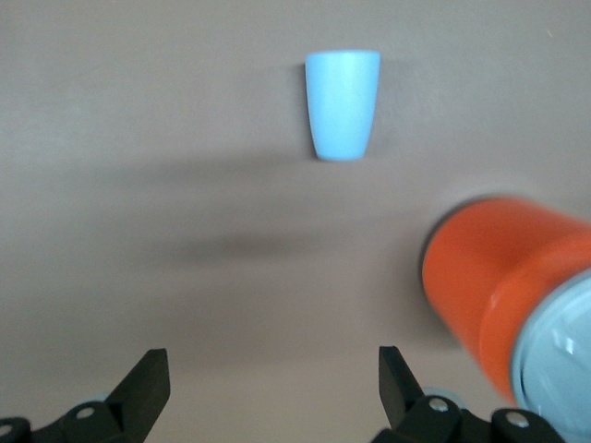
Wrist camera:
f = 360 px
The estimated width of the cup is 72 mm.
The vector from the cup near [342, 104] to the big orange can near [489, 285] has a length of 218 mm.
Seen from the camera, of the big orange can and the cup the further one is the cup.
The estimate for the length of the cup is 109 mm.
